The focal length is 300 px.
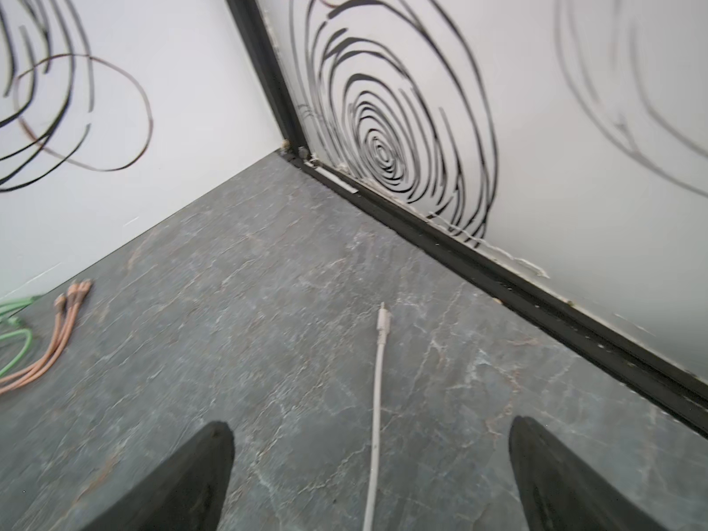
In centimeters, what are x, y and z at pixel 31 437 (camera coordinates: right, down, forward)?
(-26.2, 13.1, 25.8)

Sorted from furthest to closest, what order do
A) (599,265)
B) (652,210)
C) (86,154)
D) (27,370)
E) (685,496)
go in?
(86,154)
(27,370)
(599,265)
(652,210)
(685,496)

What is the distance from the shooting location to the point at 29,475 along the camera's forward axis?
0.237 m

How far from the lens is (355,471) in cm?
17.8

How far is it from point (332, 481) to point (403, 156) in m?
0.276

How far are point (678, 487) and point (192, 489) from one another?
0.693ft

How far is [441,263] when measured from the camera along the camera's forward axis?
25.7 centimetres

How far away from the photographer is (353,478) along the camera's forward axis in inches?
6.94

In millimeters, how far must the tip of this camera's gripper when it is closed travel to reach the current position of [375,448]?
100

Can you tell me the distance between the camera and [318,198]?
1.176 feet

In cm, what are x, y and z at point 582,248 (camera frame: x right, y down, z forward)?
(16.5, -1.2, 20.4)

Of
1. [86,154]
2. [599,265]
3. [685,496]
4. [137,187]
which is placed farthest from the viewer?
[137,187]

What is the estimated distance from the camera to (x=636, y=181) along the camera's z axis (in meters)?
0.156

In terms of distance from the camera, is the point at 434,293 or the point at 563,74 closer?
the point at 563,74

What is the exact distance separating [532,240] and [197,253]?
34.8 cm

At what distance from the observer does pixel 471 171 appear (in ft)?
0.823

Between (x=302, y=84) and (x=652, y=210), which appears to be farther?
(x=302, y=84)

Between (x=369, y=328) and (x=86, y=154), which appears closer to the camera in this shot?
(x=369, y=328)

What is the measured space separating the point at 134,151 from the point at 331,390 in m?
0.398

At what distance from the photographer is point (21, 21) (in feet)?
1.024

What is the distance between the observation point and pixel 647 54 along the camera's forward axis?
12.7 centimetres

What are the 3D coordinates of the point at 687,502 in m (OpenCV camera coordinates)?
(0.158, 0.104, 0.131)

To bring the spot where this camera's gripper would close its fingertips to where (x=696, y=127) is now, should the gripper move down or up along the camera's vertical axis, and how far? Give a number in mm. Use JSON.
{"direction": "up", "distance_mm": 109}

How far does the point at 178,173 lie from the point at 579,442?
0.518 meters

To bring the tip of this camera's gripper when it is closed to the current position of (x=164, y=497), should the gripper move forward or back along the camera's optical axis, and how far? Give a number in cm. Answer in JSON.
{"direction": "back", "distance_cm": 2.5}

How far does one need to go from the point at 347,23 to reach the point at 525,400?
32.2 centimetres

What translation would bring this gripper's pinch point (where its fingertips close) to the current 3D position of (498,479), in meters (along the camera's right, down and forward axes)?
(0.072, 0.058, 0.061)
